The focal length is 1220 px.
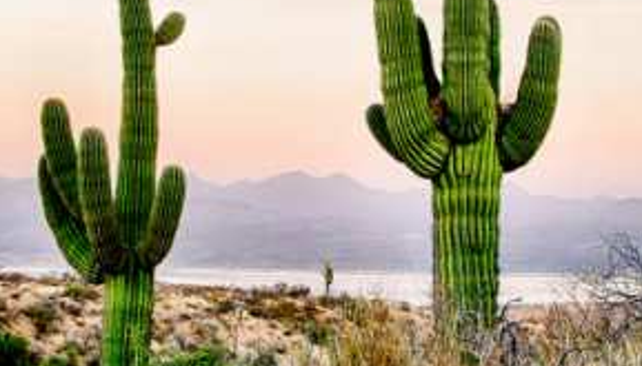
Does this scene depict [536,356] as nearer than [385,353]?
No

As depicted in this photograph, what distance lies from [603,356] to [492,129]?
10.6 ft

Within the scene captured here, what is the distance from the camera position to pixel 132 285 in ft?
38.5

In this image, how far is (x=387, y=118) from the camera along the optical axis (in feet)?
37.4

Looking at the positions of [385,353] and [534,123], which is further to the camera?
[534,123]

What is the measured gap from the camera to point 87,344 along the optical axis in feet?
60.2

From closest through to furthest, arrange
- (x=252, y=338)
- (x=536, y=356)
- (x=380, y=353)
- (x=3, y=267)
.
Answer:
(x=380, y=353)
(x=536, y=356)
(x=252, y=338)
(x=3, y=267)

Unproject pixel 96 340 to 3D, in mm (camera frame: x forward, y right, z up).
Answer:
(18699, -3468, -2434)

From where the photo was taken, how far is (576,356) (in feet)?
29.0

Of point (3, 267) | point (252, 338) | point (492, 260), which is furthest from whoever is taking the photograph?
point (3, 267)

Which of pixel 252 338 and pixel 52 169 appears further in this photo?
pixel 252 338

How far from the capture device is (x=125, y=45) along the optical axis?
11.9 meters

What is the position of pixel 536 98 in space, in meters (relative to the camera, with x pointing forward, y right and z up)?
(11.68, 2.05, 0.81)

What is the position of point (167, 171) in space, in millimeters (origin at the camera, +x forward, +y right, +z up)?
(12053, -1529, 112)

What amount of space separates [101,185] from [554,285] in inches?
170

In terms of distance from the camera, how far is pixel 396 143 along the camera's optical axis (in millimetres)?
11303

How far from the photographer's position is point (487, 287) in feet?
36.0

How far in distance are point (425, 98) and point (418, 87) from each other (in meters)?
0.12

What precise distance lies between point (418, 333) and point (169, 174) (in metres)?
5.87

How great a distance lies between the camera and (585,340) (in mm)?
9713

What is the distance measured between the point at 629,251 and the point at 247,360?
4673mm

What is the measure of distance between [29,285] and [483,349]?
51.6ft

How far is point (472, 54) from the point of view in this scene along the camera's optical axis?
1127 centimetres
